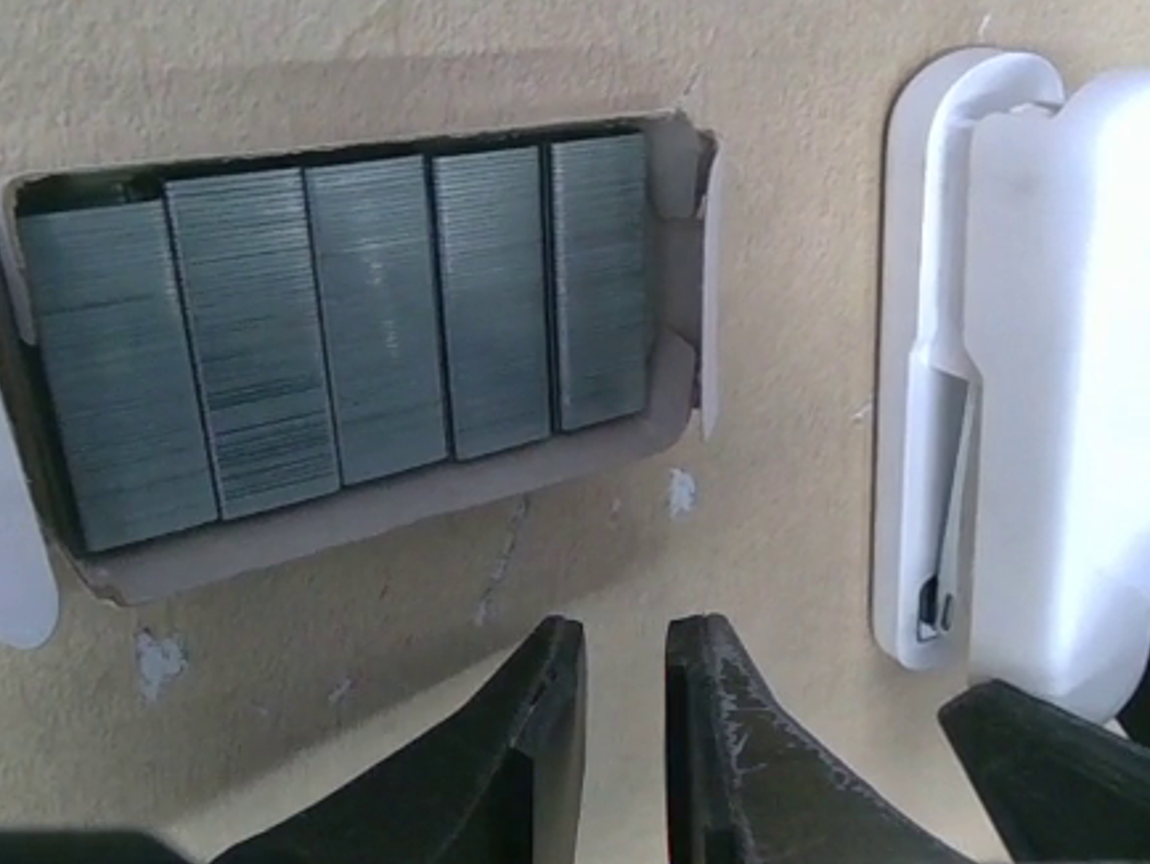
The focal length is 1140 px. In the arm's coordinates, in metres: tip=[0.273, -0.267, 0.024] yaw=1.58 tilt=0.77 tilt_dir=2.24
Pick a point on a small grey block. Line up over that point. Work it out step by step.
Small grey block: pixel (491, 178)
Where the gripper would land: (581, 595)
Error right in the image ≈ -0.014 m
Error up in the image ≈ 0.060 m
Image right, in the arm's axes = (cos(yaw), sin(yaw)) = (cos(1.58), sin(1.58)) = (-0.009, 1.000)
Image up, in the arm's axes = (-sin(yaw), cos(yaw)) = (-1.000, -0.009)
Move = error right · image right + error up · image up = -0.014 · (-0.009, 1.000) + 0.060 · (-1.000, -0.009) = (-0.060, -0.015) m
New position = tip + move = (0.273, -0.267) + (-0.060, -0.015) = (0.213, -0.282) m
Distance to move = √((-0.060)² + (-0.015)²) = 0.062 m
Lined up before moving (within 0.02 m)? 0.062 ≥ 0.02, so no
